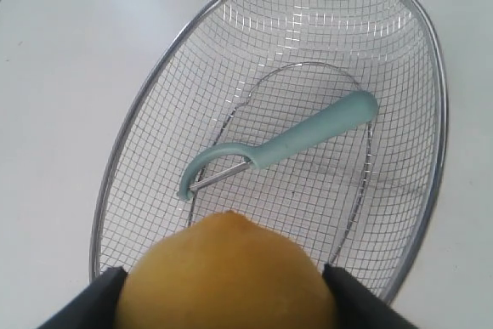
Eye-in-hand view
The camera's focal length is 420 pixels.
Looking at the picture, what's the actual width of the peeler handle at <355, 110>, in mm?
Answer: ~20 mm.
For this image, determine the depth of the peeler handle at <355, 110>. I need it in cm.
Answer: ~29.8 cm.
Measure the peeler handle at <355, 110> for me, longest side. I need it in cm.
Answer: ~10.1 cm.
